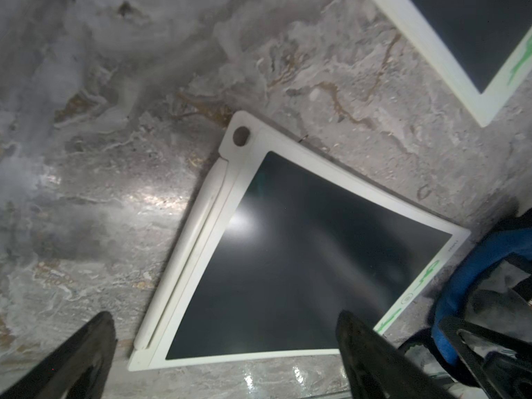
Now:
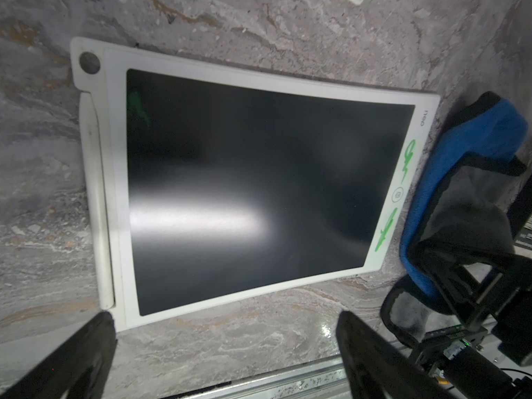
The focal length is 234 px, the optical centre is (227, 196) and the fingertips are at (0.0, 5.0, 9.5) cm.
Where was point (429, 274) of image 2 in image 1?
[453, 341]
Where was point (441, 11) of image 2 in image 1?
out of view
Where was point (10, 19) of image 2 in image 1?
[219, 102]
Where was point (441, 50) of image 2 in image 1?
[520, 166]
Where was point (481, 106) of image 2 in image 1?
out of view
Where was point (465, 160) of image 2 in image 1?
[507, 258]
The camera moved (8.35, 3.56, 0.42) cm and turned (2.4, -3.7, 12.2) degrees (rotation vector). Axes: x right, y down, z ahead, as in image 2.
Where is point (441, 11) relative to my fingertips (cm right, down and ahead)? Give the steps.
Same point in image 1: out of view, so can't triangulate
Depth by eye: about 16.2 cm
Right of the camera: about 14.9 cm
Down from the camera: about -12.0 cm
Offset = (right, down, depth) - fingertips = (14.9, -12.0, 16.2) - (0.0, 5.0, 9.5) = (14.9, -17.0, 6.7) cm
Between the fingers? no
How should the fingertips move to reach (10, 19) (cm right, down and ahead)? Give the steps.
Same point in image 1: (219, 102)
Lens distortion: small
Without the rotation = (219, 102) rotated by (-2.4, 3.7, -12.2) degrees = (216, 116)
Shift in x = 216 - 10 = 206 px
Pixels from centre = 216 - 227 = -11 px
Depth = (focal length * move right - pixels from centre * move ahead) / shift = (234 * 8.35 - (-11) * 0.42) / 206 = (1953.9 - (-4.62)) / 206 = 1958.52 / 206 = 9.5 cm
Right of the camera: about -8.9 cm
Down from the camera: about -6.7 cm
Offset = (right, down, depth) - fingertips = (-8.9, -6.7, 9.5) - (0.0, 5.0, 9.5) = (-8.9, -11.7, 0.0) cm
Between the fingers? no
